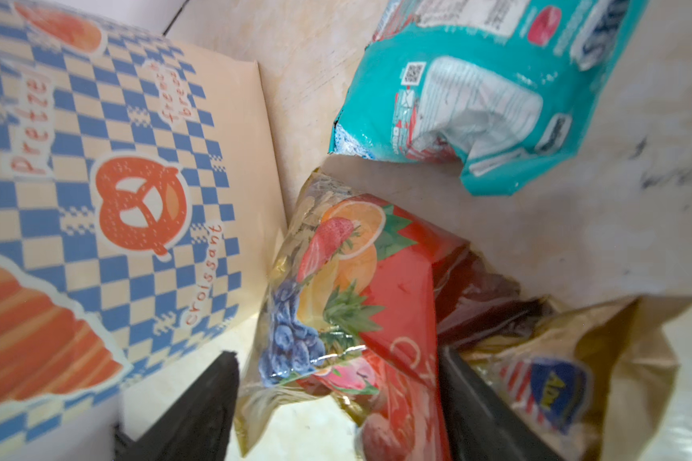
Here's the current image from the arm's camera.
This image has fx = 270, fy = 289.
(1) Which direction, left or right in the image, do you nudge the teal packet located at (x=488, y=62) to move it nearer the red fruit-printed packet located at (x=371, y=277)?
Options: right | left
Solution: left
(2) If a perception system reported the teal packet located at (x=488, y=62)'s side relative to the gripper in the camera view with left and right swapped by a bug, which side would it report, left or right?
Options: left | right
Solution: left
